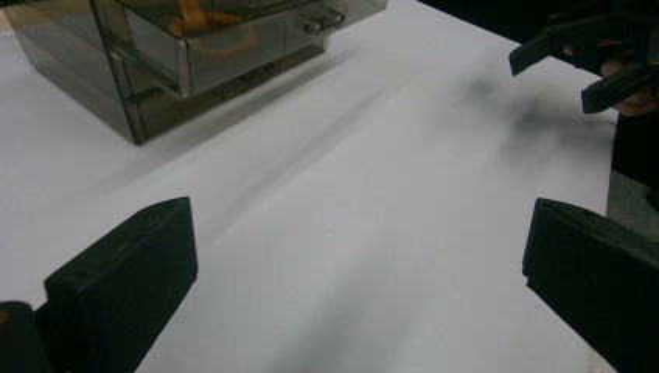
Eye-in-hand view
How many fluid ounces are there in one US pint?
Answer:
16 US fluid ounces
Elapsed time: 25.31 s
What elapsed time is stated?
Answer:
The stated elapsed time is 25.31 seconds.
Distance from the spot at (591, 187) to the small drawer handle at (324, 20) in millimetres? Don't use digits.
Answer:
Two hundred seventy-nine millimetres
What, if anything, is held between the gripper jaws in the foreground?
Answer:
Nothing; the jaws are empty.
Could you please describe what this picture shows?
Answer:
The picture shows two dark gripper jaws in the foreground above a white surface, with a translucent drawer unit containing an orange item at the upper left and another dark gripper at the upper right.
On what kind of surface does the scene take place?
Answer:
The scene takes place on a plain white surface.
